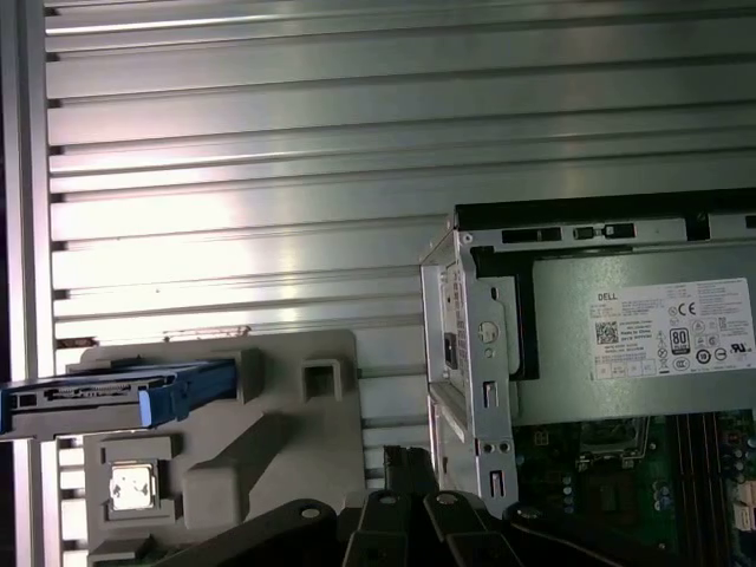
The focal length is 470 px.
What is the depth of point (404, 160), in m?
0.382
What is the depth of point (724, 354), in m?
0.216
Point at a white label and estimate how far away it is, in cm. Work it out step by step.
Pixel: (691, 327)
Edge pixels: (668, 285), (675, 373)
Apparent span = sqrt((675 - 668)^2 + (373 - 285)^2) = 88 px
True span ≈ 4.1 cm
Distance = focal length * true span / apparent span = 470 * 4.1 / 88 = 21.9 cm
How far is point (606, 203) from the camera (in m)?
0.209
